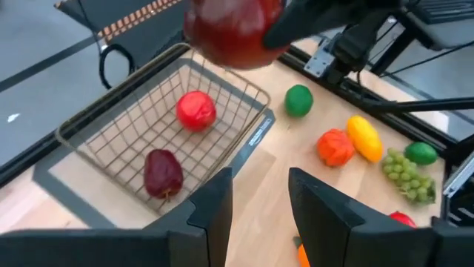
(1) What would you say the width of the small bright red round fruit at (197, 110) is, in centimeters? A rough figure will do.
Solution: Roughly 8 centimeters.
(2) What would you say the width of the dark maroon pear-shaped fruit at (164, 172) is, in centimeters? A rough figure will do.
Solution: Roughly 6 centimeters.
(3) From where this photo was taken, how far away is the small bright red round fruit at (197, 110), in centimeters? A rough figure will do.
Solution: Roughly 46 centimeters.
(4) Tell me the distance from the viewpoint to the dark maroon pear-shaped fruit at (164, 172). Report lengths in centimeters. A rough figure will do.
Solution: Roughly 39 centimeters.
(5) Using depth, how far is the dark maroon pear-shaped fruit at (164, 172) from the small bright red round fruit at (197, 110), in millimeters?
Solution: Roughly 138 millimeters.
